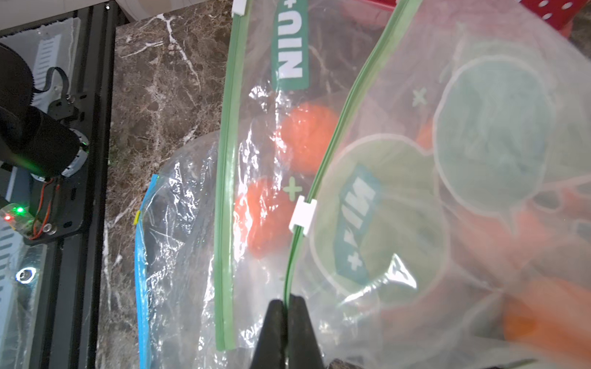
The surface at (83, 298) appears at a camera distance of 25.8 cm.
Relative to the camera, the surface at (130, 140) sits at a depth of 32.0 cm.
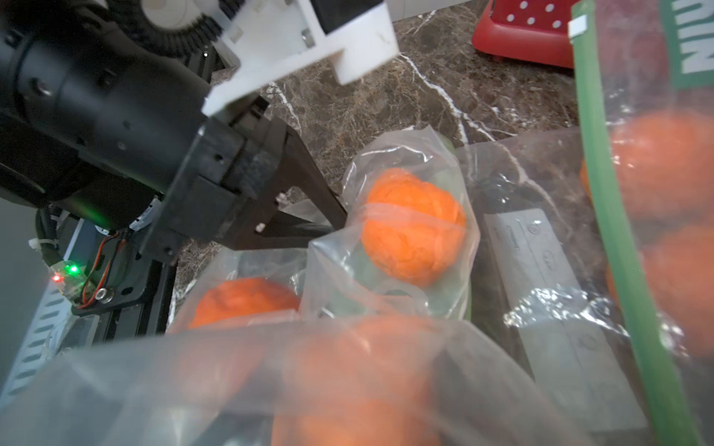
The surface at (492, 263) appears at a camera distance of 19.7 cm.
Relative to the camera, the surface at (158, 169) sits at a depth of 11.0 cm.
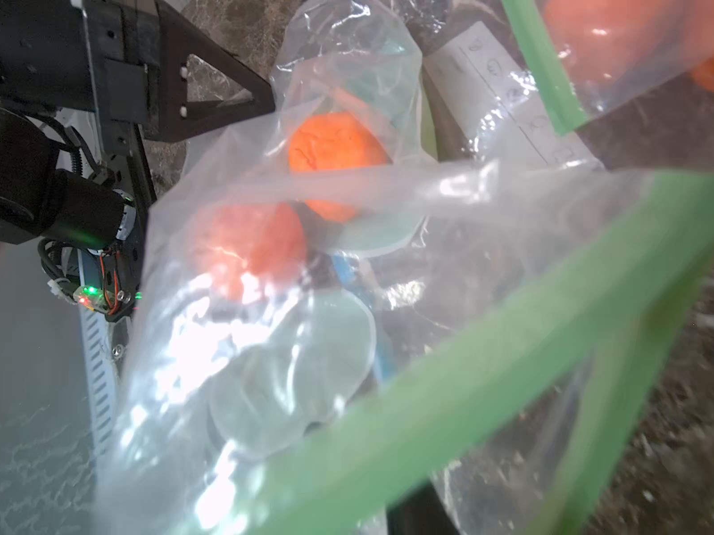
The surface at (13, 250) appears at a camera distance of 41.5 cm.
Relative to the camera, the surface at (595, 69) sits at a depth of 13.4 cm.
